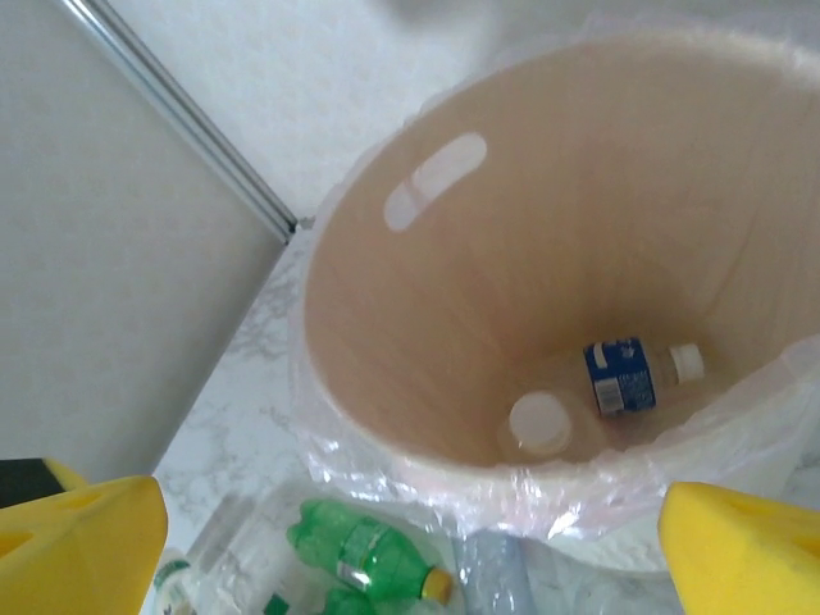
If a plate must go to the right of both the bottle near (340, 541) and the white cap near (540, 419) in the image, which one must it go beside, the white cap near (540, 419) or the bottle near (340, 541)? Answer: the white cap
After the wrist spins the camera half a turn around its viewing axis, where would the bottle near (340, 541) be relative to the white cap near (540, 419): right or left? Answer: right
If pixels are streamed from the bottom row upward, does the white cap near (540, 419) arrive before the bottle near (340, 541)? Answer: no
